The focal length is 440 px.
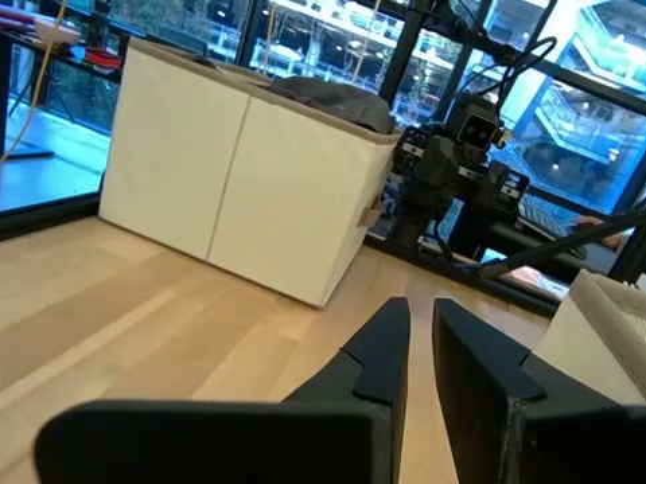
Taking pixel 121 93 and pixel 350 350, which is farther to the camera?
pixel 121 93

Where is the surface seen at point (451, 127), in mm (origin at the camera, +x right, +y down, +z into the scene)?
(194, -173, 639)

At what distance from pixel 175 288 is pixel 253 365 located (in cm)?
12.9

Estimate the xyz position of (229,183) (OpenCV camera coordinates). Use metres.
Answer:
(-0.099, -0.063, 0.482)

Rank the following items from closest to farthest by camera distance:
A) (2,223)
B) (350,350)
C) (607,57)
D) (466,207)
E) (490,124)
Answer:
1. (350,350)
2. (2,223)
3. (490,124)
4. (466,207)
5. (607,57)

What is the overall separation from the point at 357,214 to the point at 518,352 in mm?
402

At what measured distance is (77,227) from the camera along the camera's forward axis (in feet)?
1.671

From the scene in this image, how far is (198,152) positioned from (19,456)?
12.35 inches

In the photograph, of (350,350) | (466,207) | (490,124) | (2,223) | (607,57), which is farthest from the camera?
(607,57)

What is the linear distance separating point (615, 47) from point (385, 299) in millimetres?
3611

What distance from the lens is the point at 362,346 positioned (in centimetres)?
7.8

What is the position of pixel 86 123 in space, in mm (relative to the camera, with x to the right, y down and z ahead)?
(-1964, -998, 3866)

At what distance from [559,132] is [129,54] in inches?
139.65

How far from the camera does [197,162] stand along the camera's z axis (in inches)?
19.10

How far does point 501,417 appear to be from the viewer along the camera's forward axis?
5.9 cm

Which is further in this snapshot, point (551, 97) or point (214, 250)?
point (551, 97)

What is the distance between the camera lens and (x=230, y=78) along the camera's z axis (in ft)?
1.496

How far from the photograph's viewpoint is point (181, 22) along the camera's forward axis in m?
3.482

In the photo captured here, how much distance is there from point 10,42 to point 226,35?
1.561 m

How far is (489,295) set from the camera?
2.467ft

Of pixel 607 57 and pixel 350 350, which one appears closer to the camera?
pixel 350 350

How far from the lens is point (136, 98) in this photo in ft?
1.580

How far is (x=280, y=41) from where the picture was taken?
3503 mm
